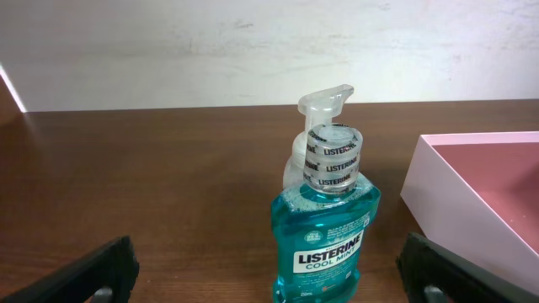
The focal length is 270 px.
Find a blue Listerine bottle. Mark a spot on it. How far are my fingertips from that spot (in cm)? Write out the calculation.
Where the fingertips would meet: at (267, 248), depth: about 9.5 cm
Blue Listerine bottle: at (324, 207), depth: about 16.5 cm
Ahead = object depth - fingertip depth = 16.5 - 9.5 = 7.0 cm
Right of the fingertips: about 3.4 cm
Down from the fingertips: about 0.0 cm
Distance = sqrt(ahead^2 + right^2 + down^2) = sqrt(7.0^2 + 3.4^2 + 0.0^2) = 7.8 cm
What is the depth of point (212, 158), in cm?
44.9
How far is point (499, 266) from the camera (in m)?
0.206
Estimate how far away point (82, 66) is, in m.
0.574
